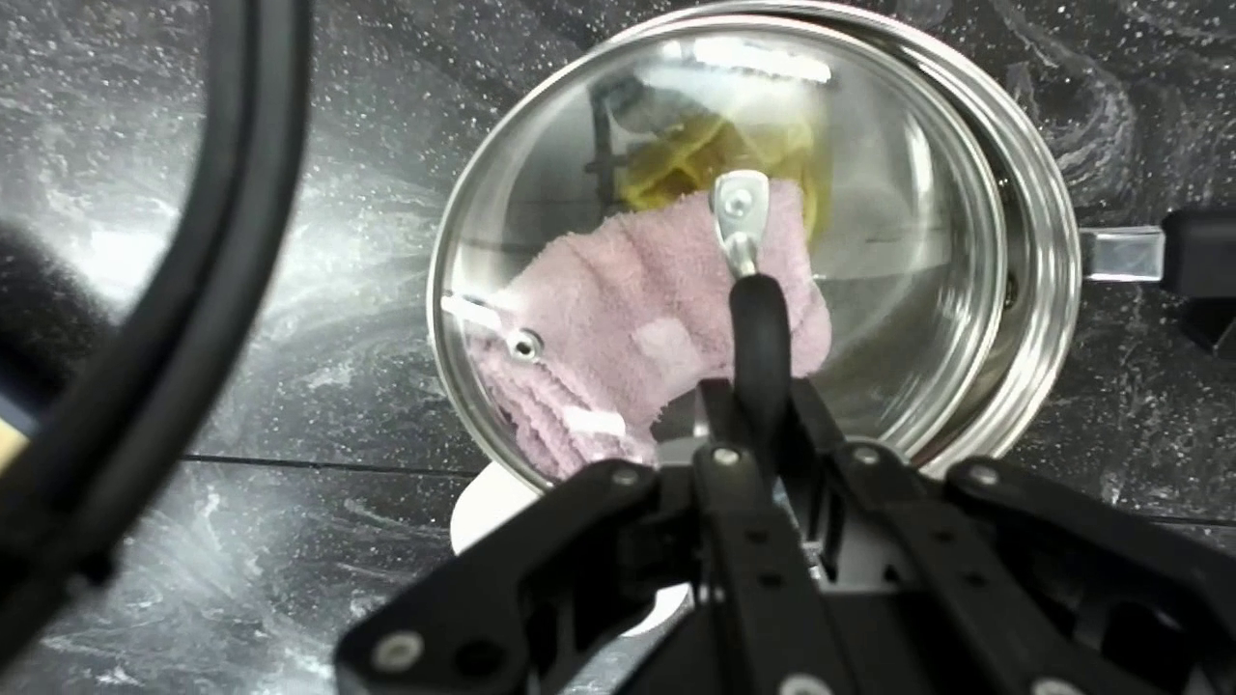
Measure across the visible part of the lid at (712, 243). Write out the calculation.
Actual size ≈ 16.2 cm
Edges: (432, 267), (1001, 220)
Apparent size = √((1001 - 432)² + (267 - 220)²) = 571 px
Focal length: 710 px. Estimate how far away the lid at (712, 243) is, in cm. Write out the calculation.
Distance = focal length × actual size / apparent size = 710 × 16.2 / 571 = 20.1 cm
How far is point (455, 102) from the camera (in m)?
0.29
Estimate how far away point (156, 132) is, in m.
0.32
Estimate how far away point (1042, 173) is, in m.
0.19
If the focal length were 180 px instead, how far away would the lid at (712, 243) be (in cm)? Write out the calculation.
Distance = focal length × actual size / apparent size = 180 × 16.2 / 571 = 5.1 cm
